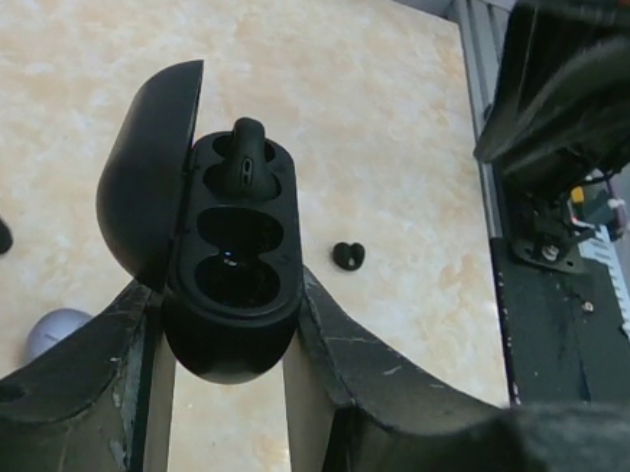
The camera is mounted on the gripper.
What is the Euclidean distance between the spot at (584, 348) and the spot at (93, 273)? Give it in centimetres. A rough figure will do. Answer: roughly 39 cm
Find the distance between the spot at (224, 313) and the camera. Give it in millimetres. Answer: 99 mm.
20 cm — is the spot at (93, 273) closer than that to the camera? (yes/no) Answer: no
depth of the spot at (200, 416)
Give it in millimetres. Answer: The depth is 384 mm.
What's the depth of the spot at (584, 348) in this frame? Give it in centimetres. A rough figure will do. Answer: It's 53 cm away.
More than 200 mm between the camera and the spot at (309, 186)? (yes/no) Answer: yes
